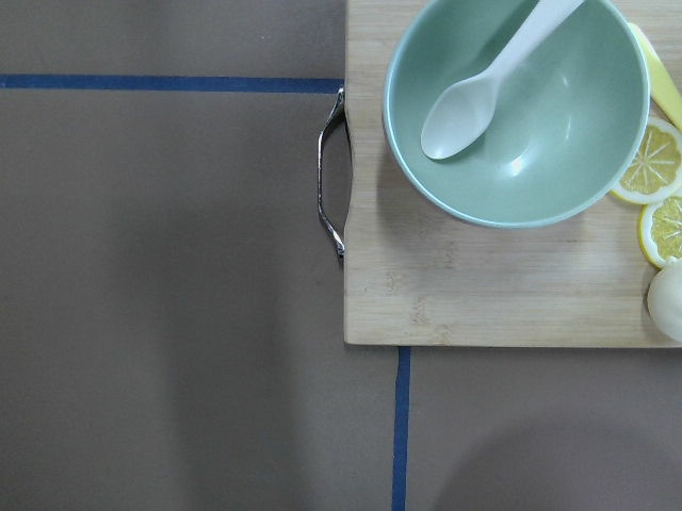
Let me know the depth of the cutting board at x=480, y=286. Reply in plain English. Not visible? Then just say 'missing'.
Answer:
The cutting board at x=480, y=286 lies at roughly 13.2 inches from the camera.
What's the as-the-crow-flies distance from the green bowl at x=517, y=105 to pixel x=372, y=50? Reply in plain English. Not visible? Then just say 'missing'.
Answer:
Straight-line distance, the green bowl at x=517, y=105 to pixel x=372, y=50: 4.0 inches.
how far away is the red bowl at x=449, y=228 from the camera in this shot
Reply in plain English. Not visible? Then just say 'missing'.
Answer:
missing
